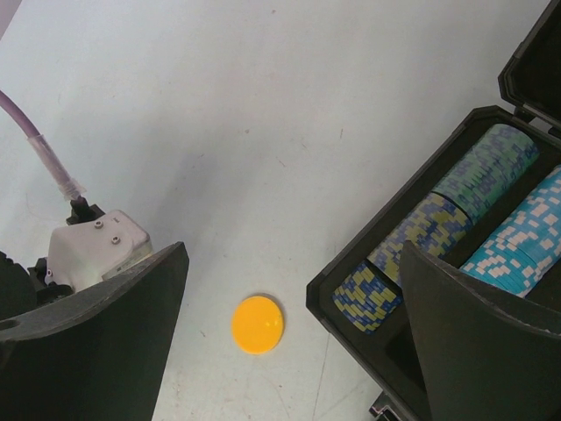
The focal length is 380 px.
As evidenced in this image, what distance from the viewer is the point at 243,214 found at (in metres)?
0.382

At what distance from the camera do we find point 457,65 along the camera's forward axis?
35.0cm

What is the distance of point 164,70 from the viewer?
0.486 metres

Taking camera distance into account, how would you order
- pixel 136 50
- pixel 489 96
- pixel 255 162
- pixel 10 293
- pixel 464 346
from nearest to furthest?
pixel 464 346
pixel 10 293
pixel 489 96
pixel 255 162
pixel 136 50

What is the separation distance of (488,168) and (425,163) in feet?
0.148

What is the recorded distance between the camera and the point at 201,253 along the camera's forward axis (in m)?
0.386

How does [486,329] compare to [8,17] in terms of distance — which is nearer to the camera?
[486,329]

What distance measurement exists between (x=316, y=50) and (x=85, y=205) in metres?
0.284

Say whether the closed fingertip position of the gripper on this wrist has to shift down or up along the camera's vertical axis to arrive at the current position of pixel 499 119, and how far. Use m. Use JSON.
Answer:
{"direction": "up", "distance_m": 0.084}

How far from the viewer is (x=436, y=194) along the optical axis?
25.9cm

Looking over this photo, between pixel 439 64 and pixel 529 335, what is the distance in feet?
1.148

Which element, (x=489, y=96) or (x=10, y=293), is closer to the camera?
(x=10, y=293)

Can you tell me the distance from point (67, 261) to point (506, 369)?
0.251 metres

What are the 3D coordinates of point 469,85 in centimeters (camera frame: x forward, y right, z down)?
(34.0, 17.4, -11.5)

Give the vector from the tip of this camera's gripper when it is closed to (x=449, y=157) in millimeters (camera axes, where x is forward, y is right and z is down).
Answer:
(128, 122, -57)

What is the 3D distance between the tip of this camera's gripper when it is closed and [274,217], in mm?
219

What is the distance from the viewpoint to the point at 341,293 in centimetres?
26.3

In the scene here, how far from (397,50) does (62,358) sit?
394 millimetres

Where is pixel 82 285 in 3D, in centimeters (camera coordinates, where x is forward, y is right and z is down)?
(24.1, -12.4, 4.7)

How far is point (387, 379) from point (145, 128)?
385mm

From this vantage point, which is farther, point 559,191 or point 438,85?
point 438,85

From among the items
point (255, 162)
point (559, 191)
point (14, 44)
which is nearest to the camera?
point (559, 191)

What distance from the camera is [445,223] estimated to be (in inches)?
9.82

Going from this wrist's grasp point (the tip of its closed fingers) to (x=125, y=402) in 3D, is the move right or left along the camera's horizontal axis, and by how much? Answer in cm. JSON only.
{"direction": "left", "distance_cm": 4.4}

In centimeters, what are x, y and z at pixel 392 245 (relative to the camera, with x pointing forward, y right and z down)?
(25.8, 7.7, 2.4)

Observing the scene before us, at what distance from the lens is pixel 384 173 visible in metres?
0.343

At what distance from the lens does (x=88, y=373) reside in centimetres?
8.0
